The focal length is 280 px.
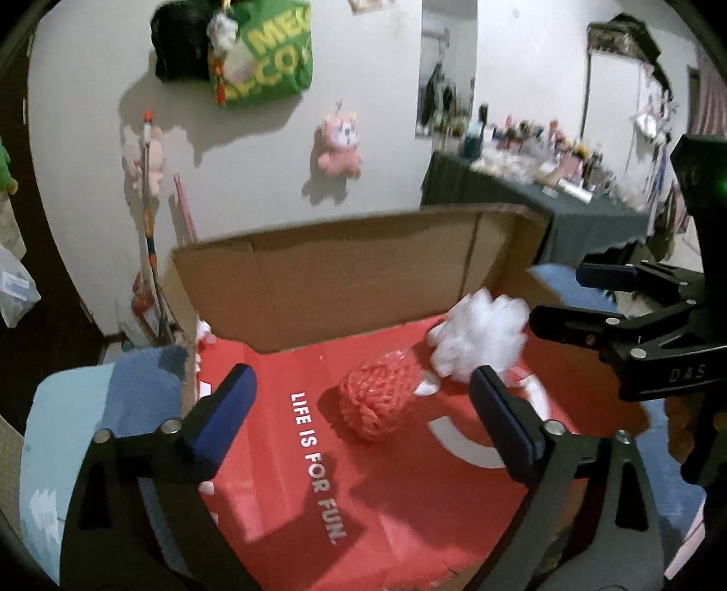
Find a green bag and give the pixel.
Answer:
(268, 50)

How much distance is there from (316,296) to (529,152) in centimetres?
112.9

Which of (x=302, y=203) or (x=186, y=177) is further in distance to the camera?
(x=302, y=203)

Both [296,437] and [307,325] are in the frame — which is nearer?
[296,437]

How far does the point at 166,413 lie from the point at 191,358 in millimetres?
93

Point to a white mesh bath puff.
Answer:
(482,339)

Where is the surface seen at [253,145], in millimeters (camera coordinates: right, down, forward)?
(-392, -530, 875)

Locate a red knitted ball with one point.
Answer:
(380,393)

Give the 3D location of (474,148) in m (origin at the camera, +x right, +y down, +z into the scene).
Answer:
(0.439, -0.546, 0.922)

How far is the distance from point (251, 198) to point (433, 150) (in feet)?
2.646

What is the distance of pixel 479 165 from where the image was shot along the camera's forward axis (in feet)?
2.835

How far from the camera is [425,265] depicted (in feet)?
0.895

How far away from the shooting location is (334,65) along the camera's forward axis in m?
0.773

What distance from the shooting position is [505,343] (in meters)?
0.225

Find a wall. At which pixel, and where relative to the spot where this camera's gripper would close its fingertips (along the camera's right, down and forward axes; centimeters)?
(255,173), offset (-40.0, -47.7, 81.3)

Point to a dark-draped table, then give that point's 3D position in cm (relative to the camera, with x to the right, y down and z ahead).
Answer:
(545,196), at (59.7, -30.3, 72.5)

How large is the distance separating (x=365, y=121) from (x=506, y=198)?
601mm

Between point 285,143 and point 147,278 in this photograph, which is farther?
point 147,278

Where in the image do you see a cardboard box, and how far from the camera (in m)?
[346,282], 0.256 m

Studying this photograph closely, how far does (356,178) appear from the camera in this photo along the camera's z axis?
1.093 meters

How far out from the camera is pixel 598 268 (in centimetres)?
15.7

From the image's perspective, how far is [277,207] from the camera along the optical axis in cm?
106.3

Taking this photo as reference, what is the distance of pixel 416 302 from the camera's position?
0.302 m
